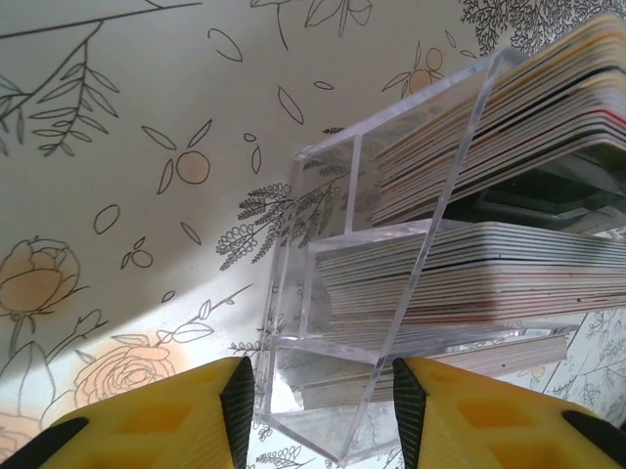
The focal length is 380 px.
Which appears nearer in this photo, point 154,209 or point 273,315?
point 154,209

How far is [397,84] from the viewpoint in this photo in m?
0.136

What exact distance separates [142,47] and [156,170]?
30mm

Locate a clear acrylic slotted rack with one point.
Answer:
[328,195]

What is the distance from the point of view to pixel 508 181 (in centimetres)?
7.3

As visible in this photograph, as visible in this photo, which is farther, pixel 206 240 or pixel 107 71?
pixel 206 240

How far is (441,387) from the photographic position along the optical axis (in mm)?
72

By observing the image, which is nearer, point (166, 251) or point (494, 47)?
point (166, 251)

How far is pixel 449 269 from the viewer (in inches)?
3.09

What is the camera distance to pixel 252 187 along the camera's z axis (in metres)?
0.115

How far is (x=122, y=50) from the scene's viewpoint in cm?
9.0

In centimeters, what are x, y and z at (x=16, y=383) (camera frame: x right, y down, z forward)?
(-7.5, 3.7, 9.4)

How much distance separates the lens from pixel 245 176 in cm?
11.3

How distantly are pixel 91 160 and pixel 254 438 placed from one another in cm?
10.7

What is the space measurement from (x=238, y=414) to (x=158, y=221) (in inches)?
2.15

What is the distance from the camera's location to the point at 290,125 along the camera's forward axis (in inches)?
4.61

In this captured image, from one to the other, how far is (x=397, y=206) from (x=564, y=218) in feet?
0.180

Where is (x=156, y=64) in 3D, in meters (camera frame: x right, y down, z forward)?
(-0.040, -0.043, 0.095)
